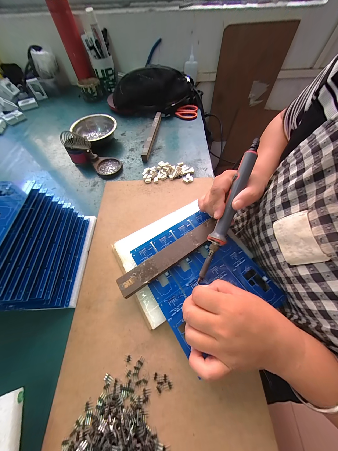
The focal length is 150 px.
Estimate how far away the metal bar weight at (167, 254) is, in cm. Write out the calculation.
Opposite edges: (118, 288), (216, 221)
Actual size ≈ 19.6 cm
Size in the image = √((216 - 118)² + (288 - 221)²) = 119 px
Depth = focal length · actual size / size in the image = 150 · 19.6 / 119 = 24.7 cm
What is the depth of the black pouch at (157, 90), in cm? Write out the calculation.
Opposite edges: (112, 94), (200, 95)
Actual size ≈ 28.6 cm
Size in the image = √((200 - 112)² + (95 - 94)²) = 88 px
Depth = focal length · actual size / size in the image = 150 · 28.6 / 88 = 48.8 cm
